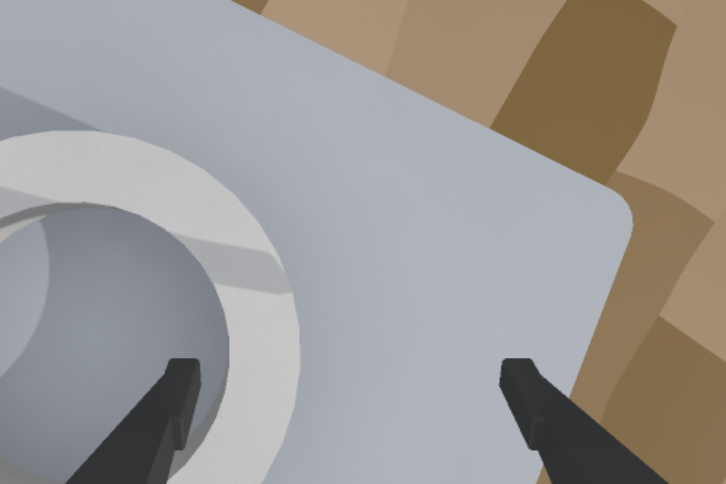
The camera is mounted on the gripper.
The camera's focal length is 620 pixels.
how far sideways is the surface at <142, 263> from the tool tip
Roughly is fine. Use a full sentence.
The lateral move that lines the hand up with the surface at <142, 263> is 6 centimetres to the left.
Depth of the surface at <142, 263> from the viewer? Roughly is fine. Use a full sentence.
The surface at <142, 263> has a depth from the camera of 18 centimetres.
